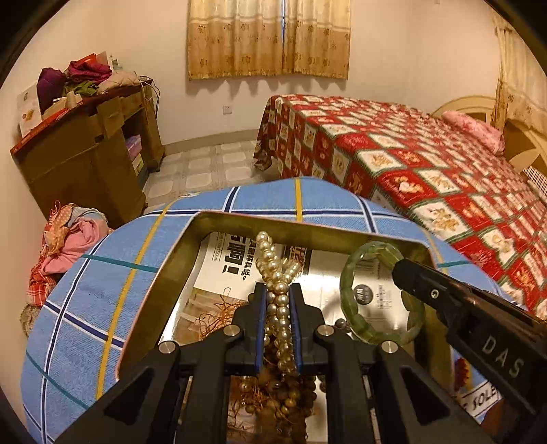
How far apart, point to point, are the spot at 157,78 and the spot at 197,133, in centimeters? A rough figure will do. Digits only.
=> 71
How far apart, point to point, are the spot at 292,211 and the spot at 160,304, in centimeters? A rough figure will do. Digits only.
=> 16
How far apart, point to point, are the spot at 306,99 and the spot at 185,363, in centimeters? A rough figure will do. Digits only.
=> 107
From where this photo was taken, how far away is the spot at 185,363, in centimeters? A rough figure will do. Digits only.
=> 6
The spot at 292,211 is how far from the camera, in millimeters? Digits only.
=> 227
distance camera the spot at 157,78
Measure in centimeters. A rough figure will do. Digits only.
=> 122
